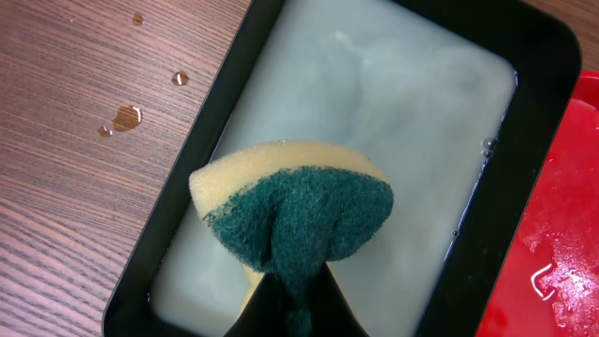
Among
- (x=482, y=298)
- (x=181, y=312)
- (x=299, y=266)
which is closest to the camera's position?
(x=299, y=266)

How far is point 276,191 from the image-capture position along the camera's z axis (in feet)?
0.25

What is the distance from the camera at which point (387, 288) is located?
202 millimetres

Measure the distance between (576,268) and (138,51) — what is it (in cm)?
33.5

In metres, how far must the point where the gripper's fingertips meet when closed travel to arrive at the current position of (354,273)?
0.12

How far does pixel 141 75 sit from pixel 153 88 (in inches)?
0.44

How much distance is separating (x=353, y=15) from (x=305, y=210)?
0.18m

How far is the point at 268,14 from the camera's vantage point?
185mm

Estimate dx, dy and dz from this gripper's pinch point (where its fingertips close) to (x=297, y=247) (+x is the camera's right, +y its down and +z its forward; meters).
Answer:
(0.000, -0.014, -0.019)

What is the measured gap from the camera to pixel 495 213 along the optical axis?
0.18 metres

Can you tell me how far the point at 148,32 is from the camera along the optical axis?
0.20m

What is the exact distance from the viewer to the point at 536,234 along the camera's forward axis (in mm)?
211

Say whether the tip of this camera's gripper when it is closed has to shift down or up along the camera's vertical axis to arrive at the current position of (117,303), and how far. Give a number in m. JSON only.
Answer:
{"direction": "down", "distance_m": 0.036}

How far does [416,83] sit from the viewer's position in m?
0.21

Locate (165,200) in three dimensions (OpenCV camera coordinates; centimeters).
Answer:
(-7.1, 1.6, 15.8)

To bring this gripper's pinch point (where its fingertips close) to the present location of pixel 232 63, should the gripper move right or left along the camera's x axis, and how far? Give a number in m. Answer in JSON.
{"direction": "left", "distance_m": 0.036}

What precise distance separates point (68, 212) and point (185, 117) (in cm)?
9.4

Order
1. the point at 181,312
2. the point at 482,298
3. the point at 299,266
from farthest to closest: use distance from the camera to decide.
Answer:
1. the point at 181,312
2. the point at 482,298
3. the point at 299,266

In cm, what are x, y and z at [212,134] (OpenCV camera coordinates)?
(-5.2, -2.1, 18.2)

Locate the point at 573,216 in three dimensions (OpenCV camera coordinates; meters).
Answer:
(0.194, 0.034, 0.214)

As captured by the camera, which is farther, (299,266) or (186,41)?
(186,41)

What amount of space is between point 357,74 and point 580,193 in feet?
0.60

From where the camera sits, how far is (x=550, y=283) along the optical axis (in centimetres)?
21.1

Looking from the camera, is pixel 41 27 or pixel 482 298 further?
pixel 41 27

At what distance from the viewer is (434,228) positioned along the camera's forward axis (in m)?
0.20

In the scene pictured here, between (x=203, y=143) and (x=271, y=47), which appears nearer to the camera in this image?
(x=203, y=143)

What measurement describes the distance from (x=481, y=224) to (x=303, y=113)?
13.3 cm
